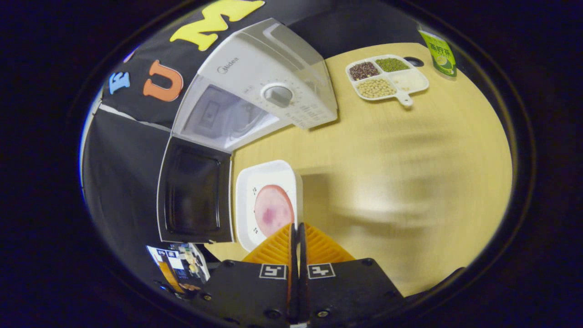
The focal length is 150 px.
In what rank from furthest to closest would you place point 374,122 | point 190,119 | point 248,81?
point 190,119 → point 374,122 → point 248,81

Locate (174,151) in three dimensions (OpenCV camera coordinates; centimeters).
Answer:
(-34.2, -4.9, 31.6)

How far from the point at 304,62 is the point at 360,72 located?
139mm

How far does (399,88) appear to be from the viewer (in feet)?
0.536

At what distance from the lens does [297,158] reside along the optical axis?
29.9 centimetres

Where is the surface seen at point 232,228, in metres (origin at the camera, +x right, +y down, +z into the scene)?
(-0.191, 0.220, 0.397)

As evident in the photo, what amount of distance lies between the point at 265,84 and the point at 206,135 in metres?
0.333

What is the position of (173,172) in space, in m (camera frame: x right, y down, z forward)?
(-0.335, 0.019, 0.309)

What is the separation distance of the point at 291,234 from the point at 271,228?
0.063 meters

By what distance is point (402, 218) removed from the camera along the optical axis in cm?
14.7

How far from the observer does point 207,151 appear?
1.346ft

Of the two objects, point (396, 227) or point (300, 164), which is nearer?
point (396, 227)

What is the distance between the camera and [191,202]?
332mm

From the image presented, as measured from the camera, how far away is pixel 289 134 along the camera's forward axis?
1.079 ft

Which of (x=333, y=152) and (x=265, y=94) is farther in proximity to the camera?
(x=333, y=152)

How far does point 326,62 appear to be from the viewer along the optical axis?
0.309 metres

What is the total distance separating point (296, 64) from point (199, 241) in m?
0.500

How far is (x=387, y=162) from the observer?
18.2 cm

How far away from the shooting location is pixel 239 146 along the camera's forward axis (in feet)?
1.433

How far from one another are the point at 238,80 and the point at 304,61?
0.121m

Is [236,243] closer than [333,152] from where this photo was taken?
No

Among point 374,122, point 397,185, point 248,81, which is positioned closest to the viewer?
point 248,81

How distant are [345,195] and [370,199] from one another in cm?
4.2
